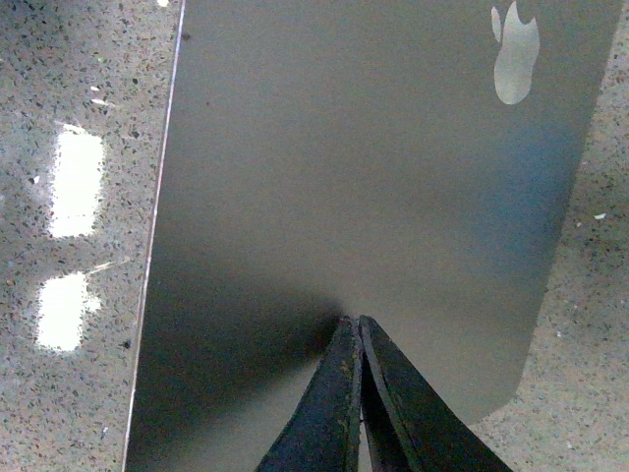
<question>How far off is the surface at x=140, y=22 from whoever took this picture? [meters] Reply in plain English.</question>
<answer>I'd say 0.192 m.</answer>
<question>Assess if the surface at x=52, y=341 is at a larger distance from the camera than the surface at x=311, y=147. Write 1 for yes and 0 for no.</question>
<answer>1</answer>
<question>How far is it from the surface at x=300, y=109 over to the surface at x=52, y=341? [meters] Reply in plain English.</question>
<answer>Estimated: 0.206 m.</answer>
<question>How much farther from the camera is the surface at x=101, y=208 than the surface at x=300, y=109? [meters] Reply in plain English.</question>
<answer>0.118 m more distance.</answer>
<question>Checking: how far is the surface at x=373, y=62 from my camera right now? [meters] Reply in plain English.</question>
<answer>0.094 m, roughly.</answer>
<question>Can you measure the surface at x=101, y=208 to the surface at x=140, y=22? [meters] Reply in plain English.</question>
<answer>Somewhere around 0.095 m.</answer>
